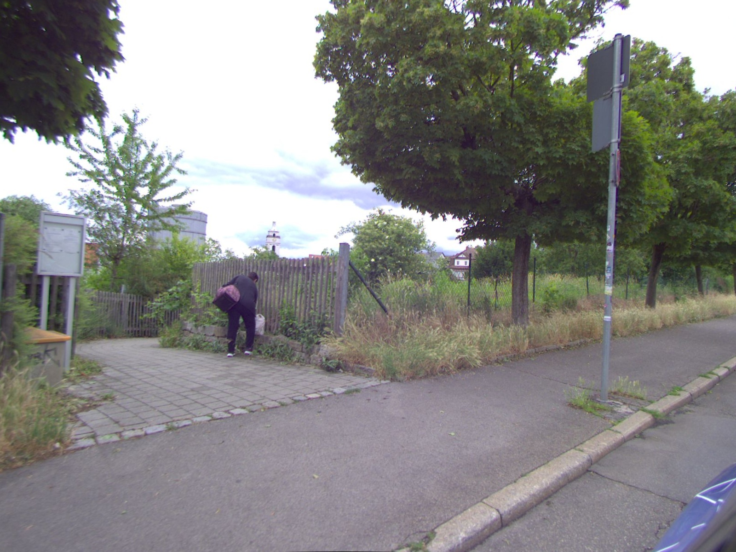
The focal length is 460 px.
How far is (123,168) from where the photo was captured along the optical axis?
1523cm

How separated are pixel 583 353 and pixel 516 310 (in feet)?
4.48

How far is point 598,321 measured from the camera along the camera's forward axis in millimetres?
10260

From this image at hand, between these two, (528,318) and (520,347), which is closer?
(520,347)

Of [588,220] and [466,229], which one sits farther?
[466,229]

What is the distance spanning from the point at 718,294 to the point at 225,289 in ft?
72.6

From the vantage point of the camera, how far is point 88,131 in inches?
144

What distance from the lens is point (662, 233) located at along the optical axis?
13.0 m

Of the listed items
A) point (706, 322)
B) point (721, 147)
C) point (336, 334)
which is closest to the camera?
point (336, 334)

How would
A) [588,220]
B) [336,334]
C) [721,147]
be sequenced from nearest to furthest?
[336,334] → [588,220] → [721,147]

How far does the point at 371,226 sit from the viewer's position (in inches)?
860

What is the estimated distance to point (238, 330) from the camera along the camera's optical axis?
727 centimetres

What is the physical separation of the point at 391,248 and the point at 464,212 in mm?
11297

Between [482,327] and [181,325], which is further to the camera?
[181,325]

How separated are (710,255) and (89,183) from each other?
23057 millimetres

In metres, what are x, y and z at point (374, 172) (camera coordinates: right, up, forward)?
(0.12, 1.82, 8.30)

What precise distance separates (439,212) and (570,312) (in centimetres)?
449

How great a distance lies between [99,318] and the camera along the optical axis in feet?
38.4

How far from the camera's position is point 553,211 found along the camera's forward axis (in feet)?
28.5

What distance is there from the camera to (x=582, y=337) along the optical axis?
9.83 metres

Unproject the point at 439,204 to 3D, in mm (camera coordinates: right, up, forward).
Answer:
(1398, 1350, 9036)

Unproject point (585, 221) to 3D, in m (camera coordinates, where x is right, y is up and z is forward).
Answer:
(3.58, 0.86, 7.71)

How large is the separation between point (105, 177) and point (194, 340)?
24.0 ft
